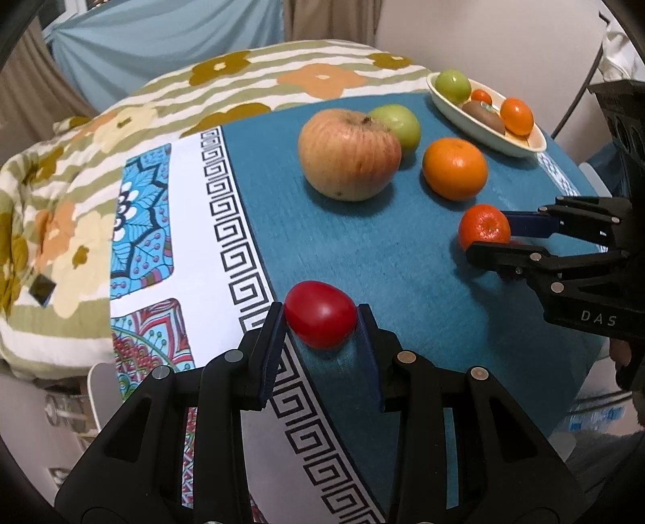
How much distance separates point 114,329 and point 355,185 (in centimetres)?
20.2

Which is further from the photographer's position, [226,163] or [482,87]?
[482,87]

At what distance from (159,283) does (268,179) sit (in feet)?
0.40

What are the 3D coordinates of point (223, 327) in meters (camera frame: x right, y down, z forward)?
(-0.060, 0.049, 0.140)

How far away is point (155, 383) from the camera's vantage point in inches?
2.23

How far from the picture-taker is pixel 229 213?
183 millimetres

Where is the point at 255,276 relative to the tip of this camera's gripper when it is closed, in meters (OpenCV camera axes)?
(-0.042, -0.016, 0.027)

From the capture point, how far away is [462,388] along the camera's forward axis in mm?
61

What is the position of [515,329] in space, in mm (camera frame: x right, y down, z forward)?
(148, 62, 137)

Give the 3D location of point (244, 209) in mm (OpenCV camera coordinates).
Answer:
(-59, -29, 185)

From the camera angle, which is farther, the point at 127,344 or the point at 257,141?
the point at 257,141

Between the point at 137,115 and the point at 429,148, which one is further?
the point at 137,115

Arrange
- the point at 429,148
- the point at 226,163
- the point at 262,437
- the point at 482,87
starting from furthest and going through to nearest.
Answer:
the point at 482,87
the point at 226,163
the point at 429,148
the point at 262,437

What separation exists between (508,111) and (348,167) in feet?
1.02

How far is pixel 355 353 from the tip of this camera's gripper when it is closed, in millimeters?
34

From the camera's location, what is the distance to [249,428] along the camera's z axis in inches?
4.32

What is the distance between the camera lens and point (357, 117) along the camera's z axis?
15.3 centimetres

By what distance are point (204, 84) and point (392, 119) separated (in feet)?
2.85

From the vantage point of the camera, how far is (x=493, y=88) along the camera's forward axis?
659 mm

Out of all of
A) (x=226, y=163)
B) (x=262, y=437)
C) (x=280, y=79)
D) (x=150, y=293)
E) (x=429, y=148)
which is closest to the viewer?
(x=262, y=437)

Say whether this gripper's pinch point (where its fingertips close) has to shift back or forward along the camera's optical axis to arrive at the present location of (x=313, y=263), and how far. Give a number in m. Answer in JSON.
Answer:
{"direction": "forward", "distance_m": 0.033}

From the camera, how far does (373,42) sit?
1070 millimetres

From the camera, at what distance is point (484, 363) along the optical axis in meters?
0.13

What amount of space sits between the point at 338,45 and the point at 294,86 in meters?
0.52

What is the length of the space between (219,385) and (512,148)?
13.01 inches

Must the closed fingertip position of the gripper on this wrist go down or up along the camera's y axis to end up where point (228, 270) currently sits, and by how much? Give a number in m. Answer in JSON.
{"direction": "up", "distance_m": 0.019}

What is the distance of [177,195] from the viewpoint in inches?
7.54
